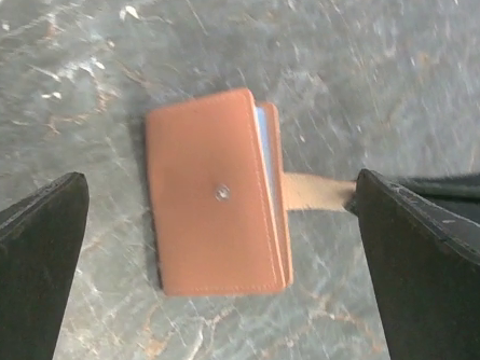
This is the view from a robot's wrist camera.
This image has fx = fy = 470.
Distance from the jaw tips to the card holder located at [215, 205] along the approach axis? Measure in inches. Answer: Approx. 1.6 in.
